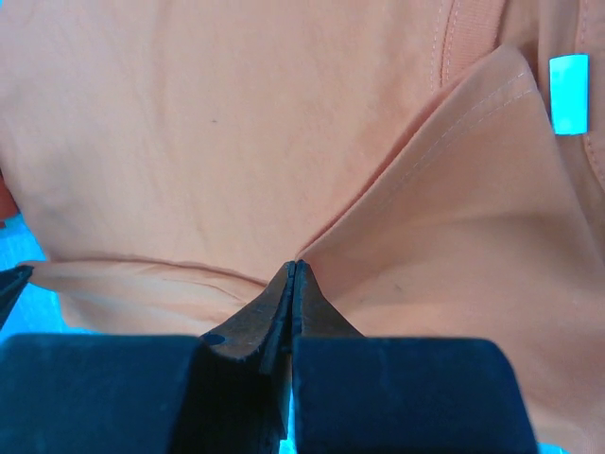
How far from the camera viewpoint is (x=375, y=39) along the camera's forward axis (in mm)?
165

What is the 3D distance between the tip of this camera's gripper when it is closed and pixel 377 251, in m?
0.06

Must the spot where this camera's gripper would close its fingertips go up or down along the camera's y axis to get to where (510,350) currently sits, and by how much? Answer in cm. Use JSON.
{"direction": "down", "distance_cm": 4.0}

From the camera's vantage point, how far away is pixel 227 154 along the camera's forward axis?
0.24m

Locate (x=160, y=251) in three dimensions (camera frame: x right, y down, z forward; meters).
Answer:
(-0.131, 0.023, 0.324)

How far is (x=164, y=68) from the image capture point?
24.6cm

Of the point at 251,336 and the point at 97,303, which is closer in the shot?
the point at 251,336

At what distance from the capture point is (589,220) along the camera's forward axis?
0.460 ft

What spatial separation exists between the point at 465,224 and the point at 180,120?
19.6cm

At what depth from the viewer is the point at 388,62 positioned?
166 mm

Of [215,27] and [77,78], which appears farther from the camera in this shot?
[77,78]

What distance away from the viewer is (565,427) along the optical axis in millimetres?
167

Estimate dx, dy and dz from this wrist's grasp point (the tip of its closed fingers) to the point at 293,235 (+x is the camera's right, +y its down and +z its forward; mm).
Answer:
(-5, -12, 82)

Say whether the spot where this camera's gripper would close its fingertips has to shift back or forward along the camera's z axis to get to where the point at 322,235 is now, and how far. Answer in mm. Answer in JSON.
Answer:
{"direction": "forward", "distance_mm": 63}

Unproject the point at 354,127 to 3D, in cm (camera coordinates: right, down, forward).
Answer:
(2.2, -4.9, 18.5)

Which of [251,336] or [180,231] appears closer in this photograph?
[251,336]

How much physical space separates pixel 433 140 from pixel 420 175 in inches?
0.67

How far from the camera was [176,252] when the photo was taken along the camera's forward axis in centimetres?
31.1

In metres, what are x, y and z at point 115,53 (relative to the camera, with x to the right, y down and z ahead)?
(-0.142, -0.126, 0.269)

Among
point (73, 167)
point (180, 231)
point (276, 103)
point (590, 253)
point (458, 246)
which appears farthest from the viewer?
point (73, 167)

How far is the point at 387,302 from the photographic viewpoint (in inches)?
8.04

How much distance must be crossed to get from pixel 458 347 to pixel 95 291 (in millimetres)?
442

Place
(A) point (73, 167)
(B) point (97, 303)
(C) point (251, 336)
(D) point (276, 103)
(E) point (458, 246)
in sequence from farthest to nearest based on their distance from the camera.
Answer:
(B) point (97, 303)
(A) point (73, 167)
(D) point (276, 103)
(E) point (458, 246)
(C) point (251, 336)

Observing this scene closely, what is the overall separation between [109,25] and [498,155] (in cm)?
27.3

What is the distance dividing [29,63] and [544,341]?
0.46m

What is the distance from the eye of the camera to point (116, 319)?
40.0 cm

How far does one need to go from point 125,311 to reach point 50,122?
0.661 ft
